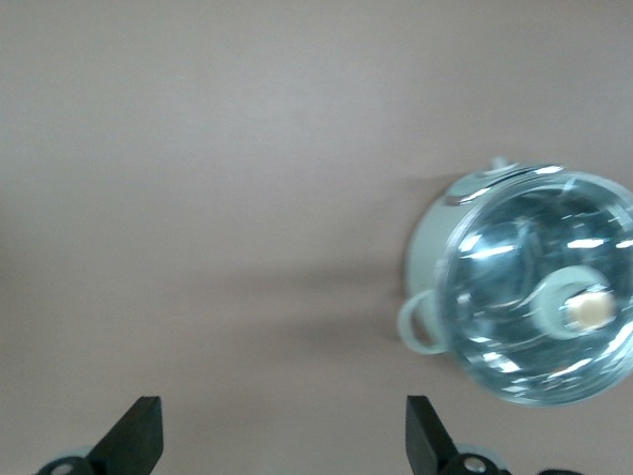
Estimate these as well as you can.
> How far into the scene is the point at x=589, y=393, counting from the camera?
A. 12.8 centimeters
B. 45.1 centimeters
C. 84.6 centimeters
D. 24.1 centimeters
B
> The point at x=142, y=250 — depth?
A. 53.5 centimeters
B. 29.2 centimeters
A
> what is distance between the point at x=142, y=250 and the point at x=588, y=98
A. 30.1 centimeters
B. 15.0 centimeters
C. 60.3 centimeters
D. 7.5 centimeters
C
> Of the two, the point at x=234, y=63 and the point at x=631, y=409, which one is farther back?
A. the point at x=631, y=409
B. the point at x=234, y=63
A
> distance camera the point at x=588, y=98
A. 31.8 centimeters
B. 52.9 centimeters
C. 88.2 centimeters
B
